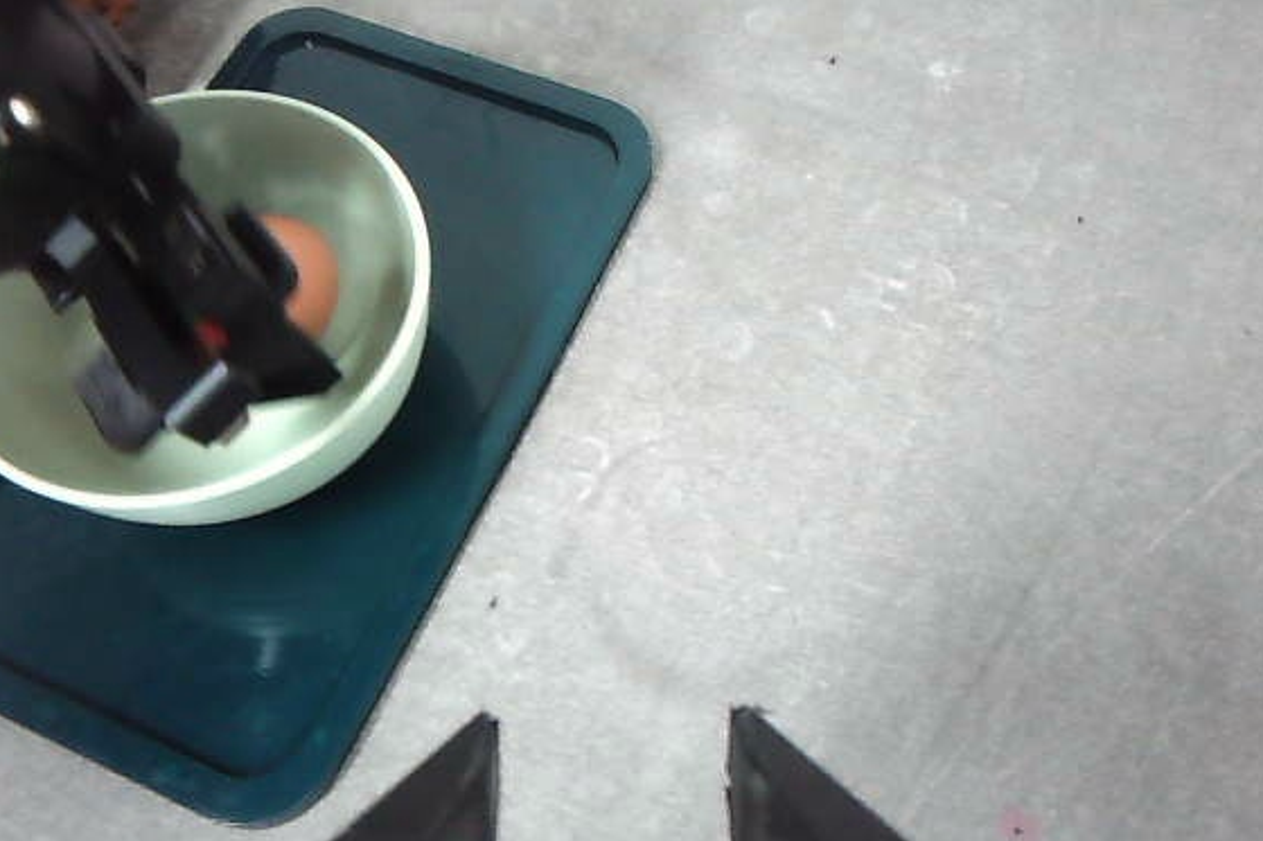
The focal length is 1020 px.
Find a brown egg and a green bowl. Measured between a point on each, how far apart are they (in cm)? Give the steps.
Brown egg: at (312, 301), depth ≈ 30.6 cm
Green bowl: at (267, 152), depth ≈ 31.1 cm
Offset across the image ≈ 4.8 cm
Depth offset = 31.1 - 30.6 = 0.5 cm
Distance = sqrt(offset across the image^2 + depth offset^2) = sqrt(4.8^2 + 0.5^2) = 4.8 cm
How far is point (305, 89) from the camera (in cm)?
37.8
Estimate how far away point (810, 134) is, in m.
0.37
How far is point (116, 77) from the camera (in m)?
0.22
